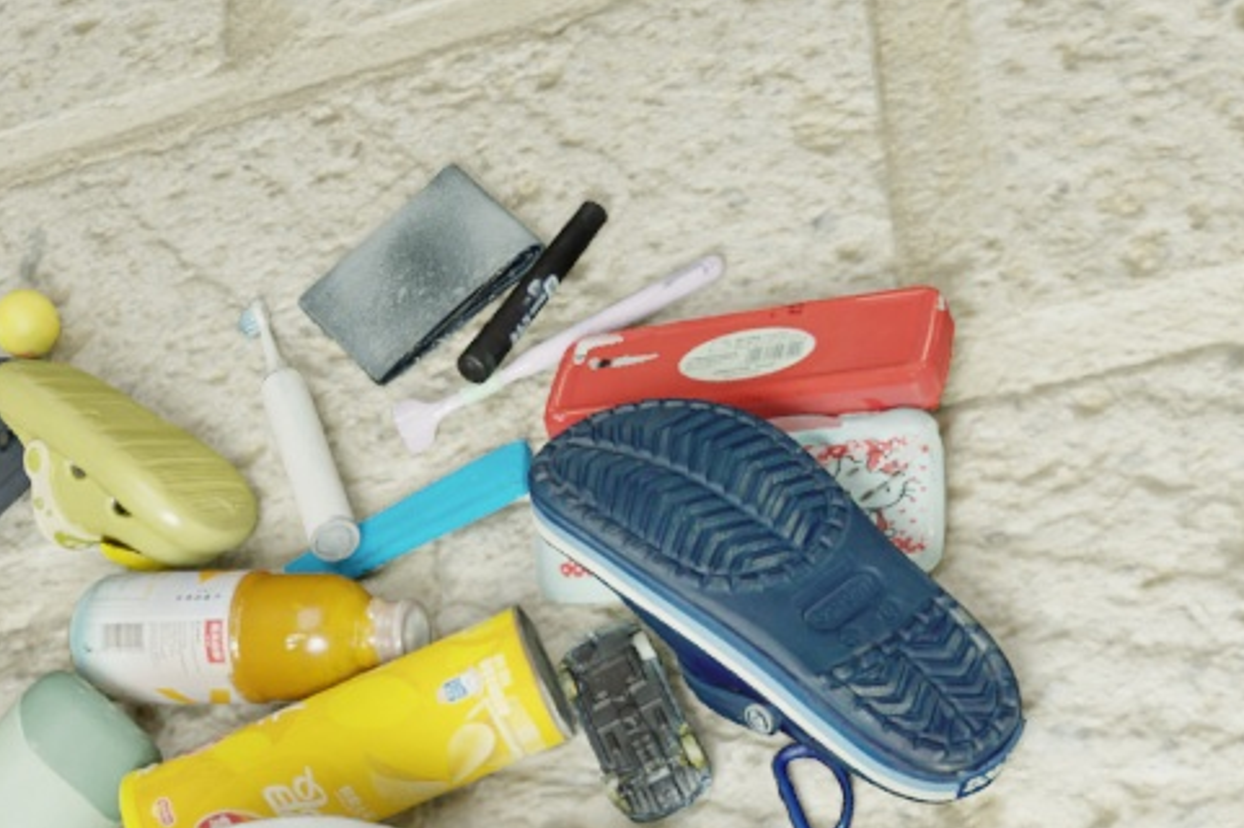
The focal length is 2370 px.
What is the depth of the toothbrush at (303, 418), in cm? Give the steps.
Edges: (254, 302), (343, 561)
Real size parallel to the image plane ~ 14.9 cm
Size in pixels = sqrt((343 - 254)**2 + (561 - 302)**2) = 274 px
Distance from the camera = focal length * real size / size in pixels = 2370 * 14.9 / 274 = 128.9 cm
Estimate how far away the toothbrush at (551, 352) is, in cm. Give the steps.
Edges: (398, 434), (723, 270)
Real size parallel to the image plane ~ 19.1 cm
Size in pixels = sqrt((723 - 398)**2 + (434 - 270)**2) = 364 px
Distance from the camera = focal length * real size / size in pixels = 2370 * 19.1 / 364 = 124.4 cm
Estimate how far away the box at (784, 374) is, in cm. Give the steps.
Edges: (542, 416), (951, 368)
Real size parallel to the image plane ~ 19.9 cm
Size in pixels = sqrt((951 - 542)**2 + (416 - 368)**2) = 412 px
Distance from the camera = focal length * real size / size in pixels = 2370 * 19.9 / 412 = 114.5 cm
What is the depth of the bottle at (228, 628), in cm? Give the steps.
Edges: (69, 635), (431, 635)
Real size parallel to the image plane ~ 18.3 cm
Size in pixels = 431 - 69 = 362 px
Distance from the camera = focal length * real size / size in pixels = 2370 * 18.3 / 362 = 119.8 cm
